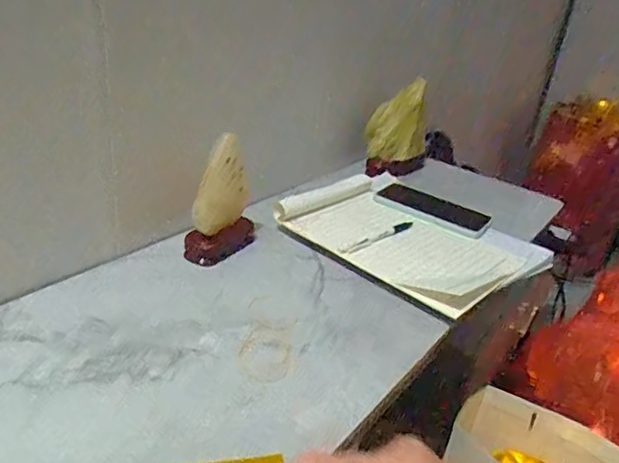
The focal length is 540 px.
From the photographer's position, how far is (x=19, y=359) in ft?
1.51

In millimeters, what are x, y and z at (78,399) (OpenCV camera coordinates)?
(-182, 133, 431)

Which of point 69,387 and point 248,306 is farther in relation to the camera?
point 248,306

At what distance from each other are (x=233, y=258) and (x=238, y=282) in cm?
5.0

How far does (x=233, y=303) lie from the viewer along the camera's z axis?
57.2 cm

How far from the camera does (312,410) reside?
0.45m

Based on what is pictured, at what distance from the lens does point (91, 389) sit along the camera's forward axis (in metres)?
0.44

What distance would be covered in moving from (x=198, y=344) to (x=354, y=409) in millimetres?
155

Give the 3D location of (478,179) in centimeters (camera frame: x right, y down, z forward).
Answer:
(31.5, -9.8, 101.8)

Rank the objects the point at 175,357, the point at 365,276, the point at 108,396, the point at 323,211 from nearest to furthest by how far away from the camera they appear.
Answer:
the point at 108,396
the point at 175,357
the point at 365,276
the point at 323,211

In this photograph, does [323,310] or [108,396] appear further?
[323,310]

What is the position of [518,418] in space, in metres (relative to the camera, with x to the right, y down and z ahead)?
(0.293, 0.263, 0.764)

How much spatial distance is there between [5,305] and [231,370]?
240mm

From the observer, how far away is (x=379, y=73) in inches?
31.14

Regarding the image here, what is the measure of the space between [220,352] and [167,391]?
0.06 metres

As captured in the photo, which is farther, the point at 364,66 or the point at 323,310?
the point at 364,66

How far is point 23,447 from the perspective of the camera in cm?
38.6

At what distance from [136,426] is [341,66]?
0.60m

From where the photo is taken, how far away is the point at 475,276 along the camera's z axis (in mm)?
660

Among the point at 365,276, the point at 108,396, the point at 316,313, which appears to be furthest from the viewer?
the point at 365,276

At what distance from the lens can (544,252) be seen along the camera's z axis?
0.71 meters

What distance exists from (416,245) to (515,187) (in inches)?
16.07

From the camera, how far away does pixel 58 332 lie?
1.624 feet
